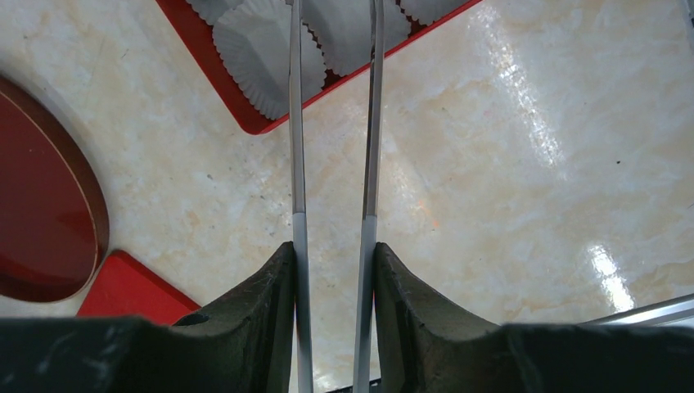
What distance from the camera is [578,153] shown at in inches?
10.71

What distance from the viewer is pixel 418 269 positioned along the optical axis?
0.346 metres

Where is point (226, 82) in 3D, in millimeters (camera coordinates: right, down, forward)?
(-89, -85, 258)

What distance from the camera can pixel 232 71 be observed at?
270 millimetres

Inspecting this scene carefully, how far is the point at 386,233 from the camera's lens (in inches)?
13.21

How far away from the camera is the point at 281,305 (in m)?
0.099

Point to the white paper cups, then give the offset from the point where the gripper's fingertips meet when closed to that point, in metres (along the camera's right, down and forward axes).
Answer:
[254, 49], offset (-0.070, -0.140, 0.132)

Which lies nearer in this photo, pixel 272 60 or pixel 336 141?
pixel 272 60

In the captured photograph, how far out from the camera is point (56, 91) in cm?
34.0

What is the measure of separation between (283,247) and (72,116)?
0.347m

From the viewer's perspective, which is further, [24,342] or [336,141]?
[336,141]

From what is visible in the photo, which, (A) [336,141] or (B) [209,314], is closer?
(B) [209,314]

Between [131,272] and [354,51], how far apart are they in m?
0.358

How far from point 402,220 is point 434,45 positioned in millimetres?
150

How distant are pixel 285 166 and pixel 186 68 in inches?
4.70

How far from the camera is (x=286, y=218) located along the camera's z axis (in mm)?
350

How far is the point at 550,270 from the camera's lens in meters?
0.318

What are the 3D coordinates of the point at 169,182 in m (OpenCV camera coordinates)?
(-0.182, -0.016, 0.360)
